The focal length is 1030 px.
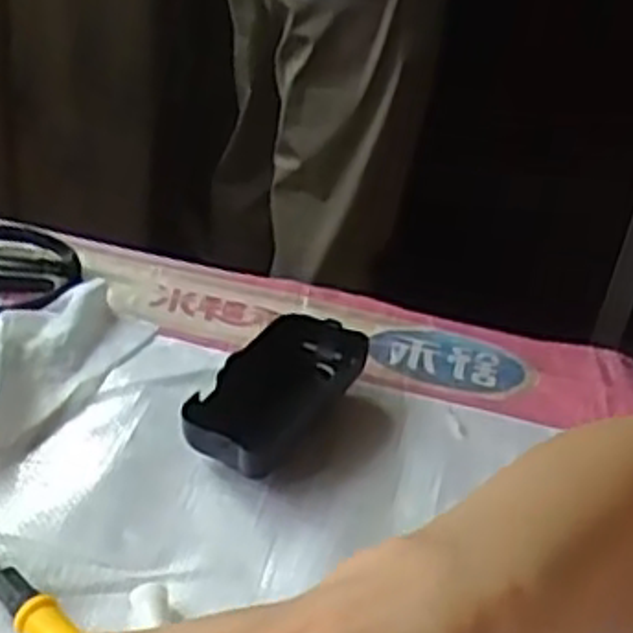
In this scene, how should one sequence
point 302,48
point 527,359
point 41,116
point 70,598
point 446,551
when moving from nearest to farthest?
point 446,551
point 70,598
point 527,359
point 302,48
point 41,116

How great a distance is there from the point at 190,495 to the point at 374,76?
0.954 m

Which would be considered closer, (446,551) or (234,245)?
(446,551)

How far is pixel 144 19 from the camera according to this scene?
1.354 metres

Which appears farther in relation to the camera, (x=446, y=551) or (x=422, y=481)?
(x=422, y=481)

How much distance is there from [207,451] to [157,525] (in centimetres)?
4.4

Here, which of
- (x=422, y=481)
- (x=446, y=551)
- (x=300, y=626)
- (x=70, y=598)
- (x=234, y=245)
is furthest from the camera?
(x=234, y=245)

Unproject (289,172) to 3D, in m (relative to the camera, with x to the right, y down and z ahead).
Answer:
(-0.034, -0.180, 1.317)

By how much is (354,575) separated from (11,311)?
1.109ft

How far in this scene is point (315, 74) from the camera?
4.066 ft

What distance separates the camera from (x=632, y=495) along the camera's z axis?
326mm

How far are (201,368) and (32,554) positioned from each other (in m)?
0.149

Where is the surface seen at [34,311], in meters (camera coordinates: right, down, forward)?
(-0.148, -0.002, 0.535)

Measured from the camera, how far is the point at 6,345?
498 millimetres

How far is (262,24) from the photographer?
4.117 ft

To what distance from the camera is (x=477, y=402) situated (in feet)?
1.761

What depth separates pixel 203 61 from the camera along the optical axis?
136.2 cm

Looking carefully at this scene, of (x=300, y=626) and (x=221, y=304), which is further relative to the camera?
(x=221, y=304)

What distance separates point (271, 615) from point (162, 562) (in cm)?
20.1

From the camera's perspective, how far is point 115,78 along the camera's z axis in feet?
4.707

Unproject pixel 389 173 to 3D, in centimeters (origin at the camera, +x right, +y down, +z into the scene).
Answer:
(11.0, -21.5, 160.0)

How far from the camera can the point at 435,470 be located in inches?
19.02

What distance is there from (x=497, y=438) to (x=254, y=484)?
0.129 meters
